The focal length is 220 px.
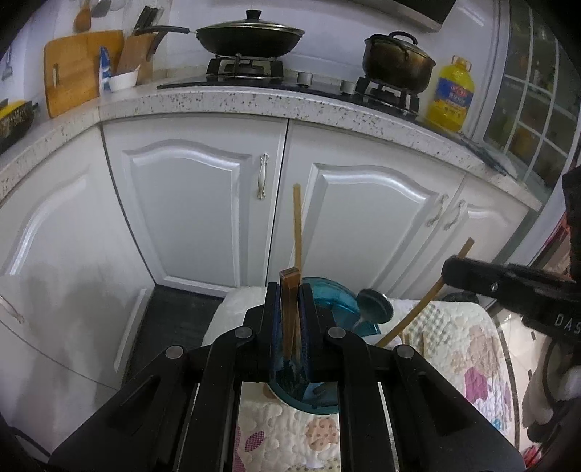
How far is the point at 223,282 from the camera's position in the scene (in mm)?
741

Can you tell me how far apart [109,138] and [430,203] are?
0.802 meters

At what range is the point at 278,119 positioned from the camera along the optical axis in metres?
0.364

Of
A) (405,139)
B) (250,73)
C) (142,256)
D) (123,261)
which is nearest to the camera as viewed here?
(405,139)

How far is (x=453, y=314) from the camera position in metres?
0.343

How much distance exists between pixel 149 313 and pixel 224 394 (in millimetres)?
896

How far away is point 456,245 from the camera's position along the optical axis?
0.572 metres

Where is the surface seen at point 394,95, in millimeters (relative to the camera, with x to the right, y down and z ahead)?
(330, -435, 527)

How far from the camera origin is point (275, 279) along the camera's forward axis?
70.7 centimetres

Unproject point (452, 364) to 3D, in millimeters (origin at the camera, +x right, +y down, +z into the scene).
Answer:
(292, 225, 267)

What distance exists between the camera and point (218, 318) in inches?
12.35

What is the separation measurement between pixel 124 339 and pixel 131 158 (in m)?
0.570

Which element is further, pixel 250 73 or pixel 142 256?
pixel 142 256

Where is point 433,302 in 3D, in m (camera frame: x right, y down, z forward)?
(0.291, 0.130, 0.365)

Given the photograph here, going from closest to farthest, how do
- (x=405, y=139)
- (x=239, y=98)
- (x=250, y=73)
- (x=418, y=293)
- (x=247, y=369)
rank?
1. (x=247, y=369)
2. (x=239, y=98)
3. (x=405, y=139)
4. (x=250, y=73)
5. (x=418, y=293)

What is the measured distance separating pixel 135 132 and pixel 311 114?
1.228 ft

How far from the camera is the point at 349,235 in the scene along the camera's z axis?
1.831 feet

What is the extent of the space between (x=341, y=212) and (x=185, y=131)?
1.270 ft

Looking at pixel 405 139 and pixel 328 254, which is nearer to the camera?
pixel 405 139

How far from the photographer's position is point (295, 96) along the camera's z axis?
1.061 feet

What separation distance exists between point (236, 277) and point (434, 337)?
0.591 meters

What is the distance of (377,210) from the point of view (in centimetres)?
50.0

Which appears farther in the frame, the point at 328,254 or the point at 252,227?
the point at 328,254
